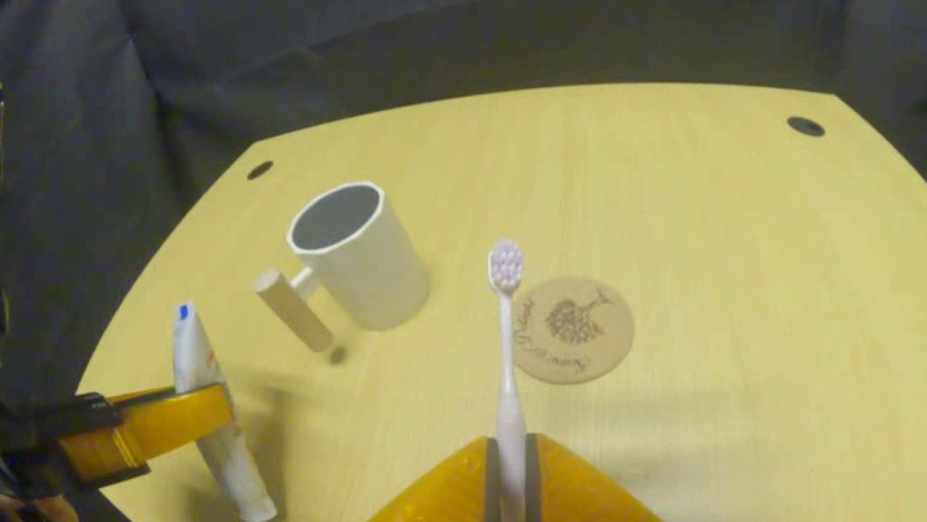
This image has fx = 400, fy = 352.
(1) Rotate this image 180 degrees: would the white cup near x=349, y=240 then appear lower than the toothpaste near x=198, y=372?
Solution: yes
(2) Which one, the white cup near x=349, y=240 or the toothpaste near x=198, y=372, is not the leftmost of the two?
Solution: the white cup
(3) Would the toothpaste near x=198, y=372 get closer to the centre if the camera's view shifted right?
Solution: no
(4) Ranking the objects by how close they appear to the image's bottom edge, closest first, does the slim white toothbrush near x=505, y=263 rank above the toothpaste near x=198, y=372?
Solution: no
(5) If sunlight bounced off a mirror at the slim white toothbrush near x=505, y=263 and landed on the white cup near x=349, y=240, which way in the frame would the reflected light travel, right or left?
Solution: left
